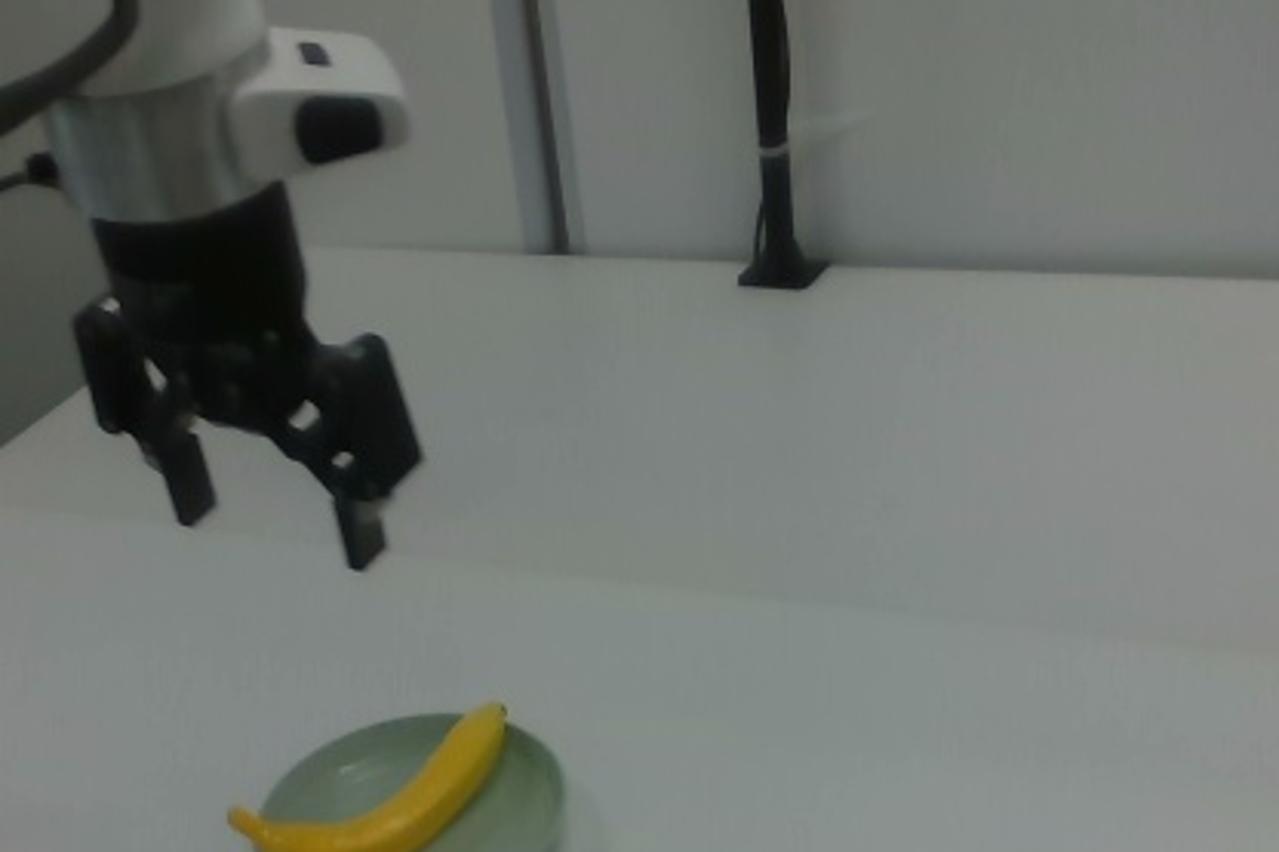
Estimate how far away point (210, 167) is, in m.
0.658
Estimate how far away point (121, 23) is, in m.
0.602
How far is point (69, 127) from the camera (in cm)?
65.1
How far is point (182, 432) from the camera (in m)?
0.804
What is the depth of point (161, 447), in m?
0.791
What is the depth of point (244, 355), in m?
0.728
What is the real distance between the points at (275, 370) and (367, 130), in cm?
10.1
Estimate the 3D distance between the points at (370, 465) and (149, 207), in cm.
13.1
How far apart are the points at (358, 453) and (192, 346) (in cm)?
7.5
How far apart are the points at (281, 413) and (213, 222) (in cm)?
8.3
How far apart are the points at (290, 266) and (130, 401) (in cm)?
12.9
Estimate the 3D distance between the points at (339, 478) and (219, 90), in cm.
16.1
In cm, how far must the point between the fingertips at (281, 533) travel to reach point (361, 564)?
5.0
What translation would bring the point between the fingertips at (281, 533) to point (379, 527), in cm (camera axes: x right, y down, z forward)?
4.5, 0.0, -3.8
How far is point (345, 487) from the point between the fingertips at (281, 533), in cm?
7.1
